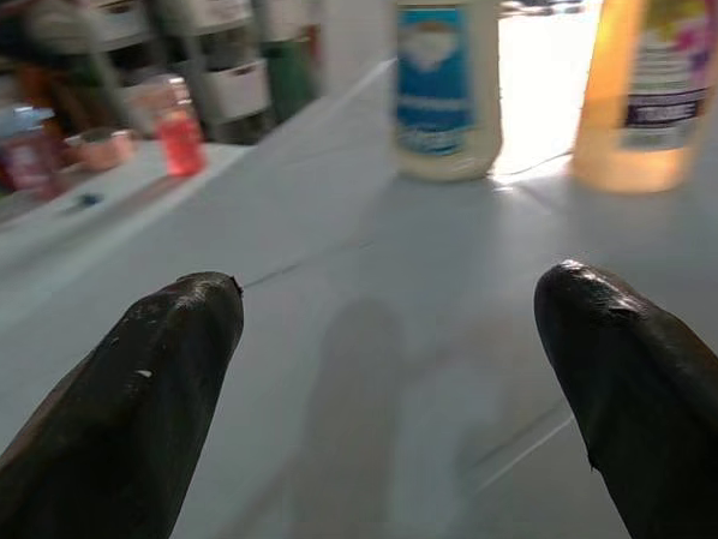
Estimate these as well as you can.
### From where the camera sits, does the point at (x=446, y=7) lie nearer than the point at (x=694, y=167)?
yes

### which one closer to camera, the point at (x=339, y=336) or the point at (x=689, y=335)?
the point at (x=689, y=335)

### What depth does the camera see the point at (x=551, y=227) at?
around 0.207 metres

